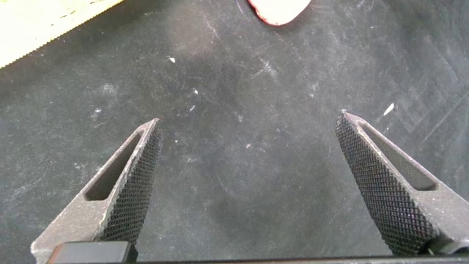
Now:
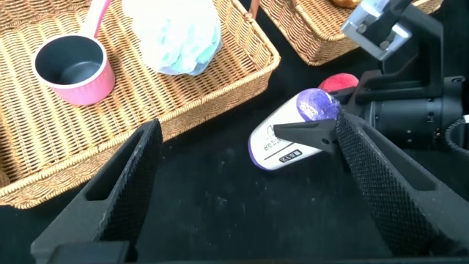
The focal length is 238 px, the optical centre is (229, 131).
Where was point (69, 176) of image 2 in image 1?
out of view
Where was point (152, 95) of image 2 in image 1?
out of view
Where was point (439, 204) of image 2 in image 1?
on the gripper
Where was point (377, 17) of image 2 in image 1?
out of view
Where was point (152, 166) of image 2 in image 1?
on the gripper
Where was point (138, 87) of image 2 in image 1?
out of view
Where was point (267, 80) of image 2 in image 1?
out of view
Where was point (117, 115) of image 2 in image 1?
out of view
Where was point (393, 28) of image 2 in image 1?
out of view
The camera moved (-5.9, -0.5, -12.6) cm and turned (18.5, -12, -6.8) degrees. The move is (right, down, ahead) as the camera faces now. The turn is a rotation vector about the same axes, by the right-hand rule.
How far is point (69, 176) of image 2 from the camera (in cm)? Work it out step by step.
Match in image 1: out of view, so can't triangulate
Depth ≈ 28.2 cm
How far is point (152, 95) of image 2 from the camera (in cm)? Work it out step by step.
Match in image 1: out of view, so can't triangulate
Depth ≈ 36.5 cm
